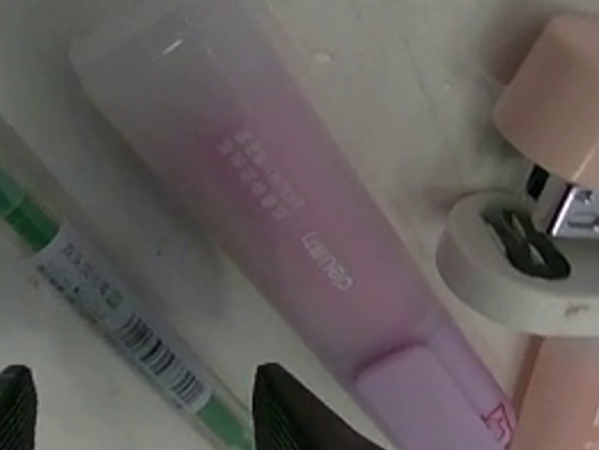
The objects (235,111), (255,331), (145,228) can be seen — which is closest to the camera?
(235,111)

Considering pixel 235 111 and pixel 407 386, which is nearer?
pixel 235 111

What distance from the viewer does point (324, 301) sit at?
0.480ft

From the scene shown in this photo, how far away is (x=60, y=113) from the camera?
128 millimetres

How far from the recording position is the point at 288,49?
13.0cm

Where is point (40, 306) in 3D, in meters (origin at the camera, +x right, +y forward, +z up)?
(-0.045, 0.151, -0.014)

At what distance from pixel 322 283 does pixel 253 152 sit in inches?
1.09

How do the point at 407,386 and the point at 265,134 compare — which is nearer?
the point at 265,134

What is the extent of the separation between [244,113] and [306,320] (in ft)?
0.137

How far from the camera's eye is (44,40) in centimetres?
12.0

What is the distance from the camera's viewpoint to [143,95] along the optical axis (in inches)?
4.77

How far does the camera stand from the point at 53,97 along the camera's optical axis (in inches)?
4.96

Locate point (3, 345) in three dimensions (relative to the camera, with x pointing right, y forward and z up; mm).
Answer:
(-53, 155, -22)

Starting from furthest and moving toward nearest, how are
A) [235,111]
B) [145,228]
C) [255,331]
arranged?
[255,331], [145,228], [235,111]

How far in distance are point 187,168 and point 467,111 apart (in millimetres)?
45

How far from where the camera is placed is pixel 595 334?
0.143 meters

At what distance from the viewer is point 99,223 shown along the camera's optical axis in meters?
0.143

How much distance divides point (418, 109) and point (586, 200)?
27 mm

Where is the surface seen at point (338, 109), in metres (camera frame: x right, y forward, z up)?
(0.005, 0.138, 0.017)

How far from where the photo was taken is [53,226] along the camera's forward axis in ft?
0.448

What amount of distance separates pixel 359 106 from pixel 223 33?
1.14 inches

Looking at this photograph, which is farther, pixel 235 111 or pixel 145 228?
pixel 145 228

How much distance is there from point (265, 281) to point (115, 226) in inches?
1.00
